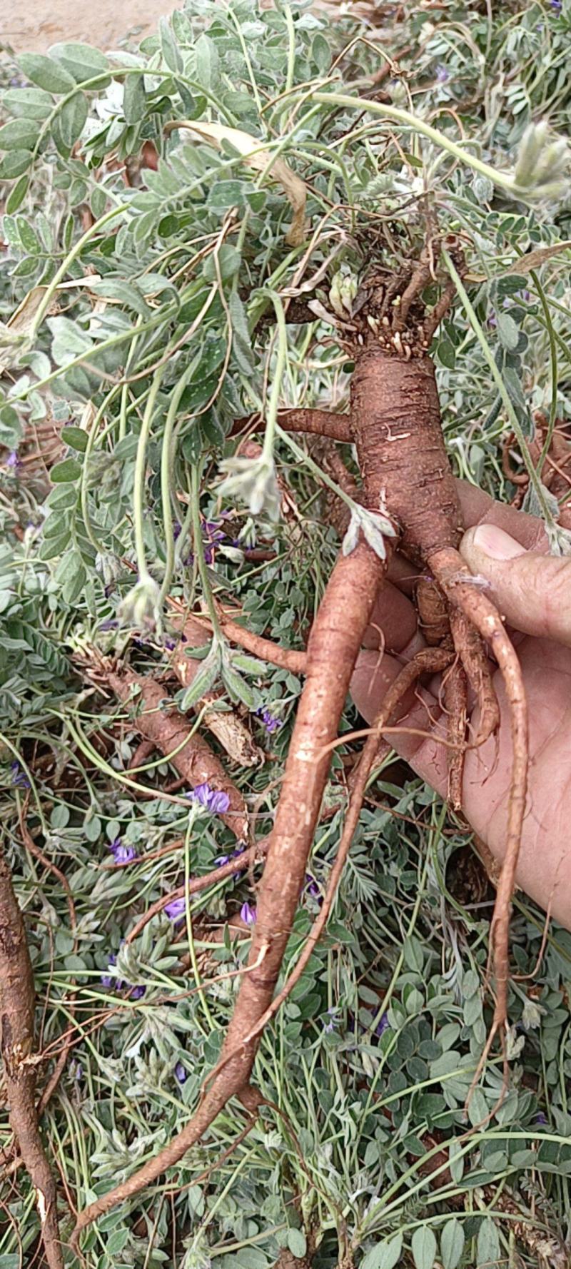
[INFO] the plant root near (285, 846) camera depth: 37.7 centimetres
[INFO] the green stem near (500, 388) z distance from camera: 38.6 centimetres
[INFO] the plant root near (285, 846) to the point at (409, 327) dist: 18.6 centimetres
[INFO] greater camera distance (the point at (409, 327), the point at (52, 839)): the point at (52, 839)
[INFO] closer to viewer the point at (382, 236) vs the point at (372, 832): the point at (382, 236)
